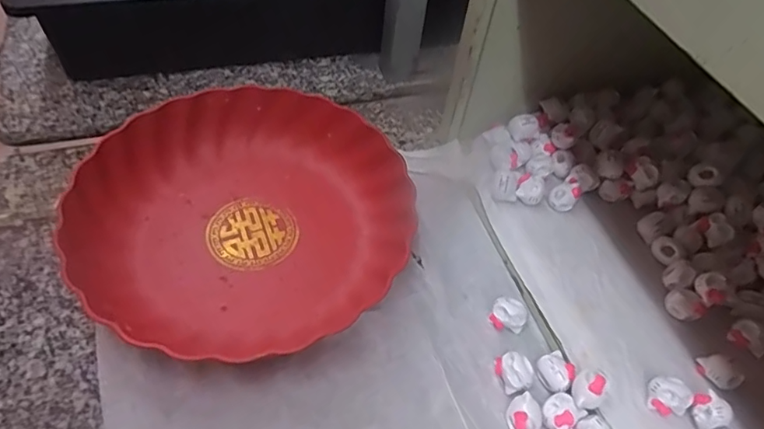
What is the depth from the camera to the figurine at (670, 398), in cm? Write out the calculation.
Opposite edges: (647, 395), (693, 395)
True size across the view ≈ 3.0 cm
Size in the image = 693 - 647 = 46 px
Focal length ≈ 530 px
Distance = focal length * true size / size in the image = 530 * 3.0 / 46 = 34.6 cm
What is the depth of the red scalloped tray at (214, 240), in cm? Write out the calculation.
Opposite edges: (56, 226), (417, 226)
True size across the view ≈ 28.0 cm
Size in the image = 417 - 56 = 361 px
Distance = focal length * true size / size in the image = 530 * 28.0 / 361 = 41.1 cm
